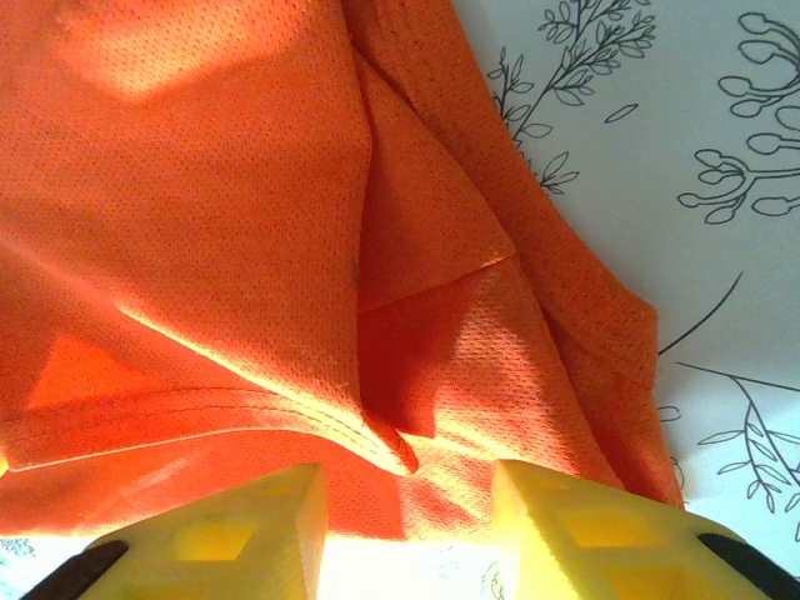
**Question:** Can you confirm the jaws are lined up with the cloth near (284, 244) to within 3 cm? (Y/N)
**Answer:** N

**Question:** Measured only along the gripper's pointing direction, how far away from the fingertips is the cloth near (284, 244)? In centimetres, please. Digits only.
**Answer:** 3.0

